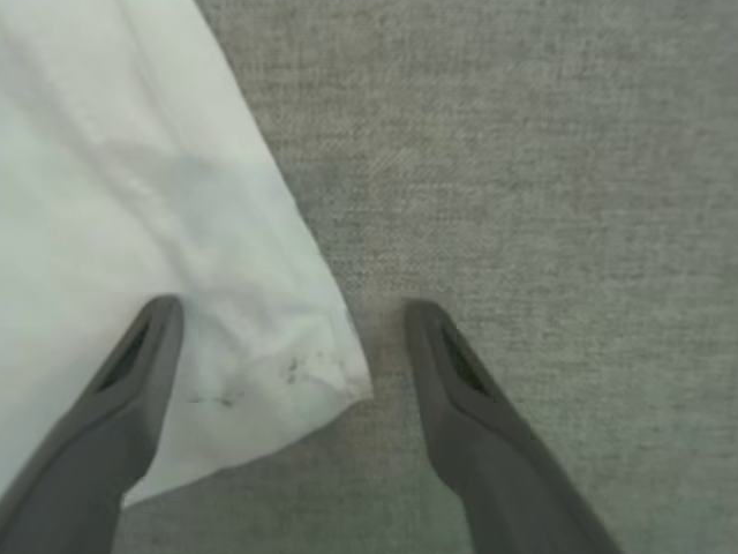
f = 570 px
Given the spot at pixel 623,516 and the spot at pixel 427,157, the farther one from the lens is the spot at pixel 623,516.
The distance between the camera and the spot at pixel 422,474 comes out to 10.7 cm.
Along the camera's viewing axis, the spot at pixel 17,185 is 8.2 cm out.
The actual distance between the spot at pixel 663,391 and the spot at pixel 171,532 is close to 9.3 cm.
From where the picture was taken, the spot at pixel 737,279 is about 10.9 cm away.
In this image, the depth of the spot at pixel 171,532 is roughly 10.0 cm.
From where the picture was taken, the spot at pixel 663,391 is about 11.1 cm away.
